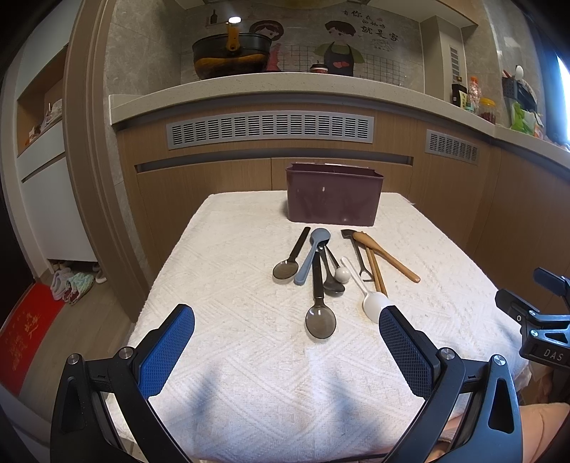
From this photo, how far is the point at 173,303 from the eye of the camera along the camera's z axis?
0.813 ft

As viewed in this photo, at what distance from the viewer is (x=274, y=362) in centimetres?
18.8

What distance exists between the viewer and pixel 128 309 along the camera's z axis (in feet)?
2.328

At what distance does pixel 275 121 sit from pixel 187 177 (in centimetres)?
30.2

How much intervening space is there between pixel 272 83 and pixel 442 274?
0.559m

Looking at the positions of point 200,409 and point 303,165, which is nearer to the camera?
point 200,409

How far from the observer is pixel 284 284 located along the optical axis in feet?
0.940

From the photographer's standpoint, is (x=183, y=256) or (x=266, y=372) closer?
(x=266, y=372)

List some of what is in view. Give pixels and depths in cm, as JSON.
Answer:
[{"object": "wooden spoon", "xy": [387, 256], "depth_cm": 32.4}, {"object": "blue-grey spatula", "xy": [312, 255], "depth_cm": 33.1}, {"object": "white spoon", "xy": [371, 301], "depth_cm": 24.2}, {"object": "dark maroon holder box", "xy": [334, 198], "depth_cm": 40.1}, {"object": "white woven cloth", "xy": [249, 374], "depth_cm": 17.6}, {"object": "dark spoon", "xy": [320, 313], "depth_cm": 23.0}]

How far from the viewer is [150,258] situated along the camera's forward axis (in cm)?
73.2

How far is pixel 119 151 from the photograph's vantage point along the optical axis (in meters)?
0.519

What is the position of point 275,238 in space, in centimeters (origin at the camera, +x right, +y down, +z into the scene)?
(-1.7, -0.5, 38.6)

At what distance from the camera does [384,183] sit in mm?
615

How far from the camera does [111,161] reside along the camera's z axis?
48.9 centimetres

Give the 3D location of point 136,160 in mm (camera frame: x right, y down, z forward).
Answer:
(-474, -257, 545)

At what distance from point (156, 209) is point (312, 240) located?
559 mm

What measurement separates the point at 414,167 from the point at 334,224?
406 millimetres

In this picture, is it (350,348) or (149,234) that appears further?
(149,234)
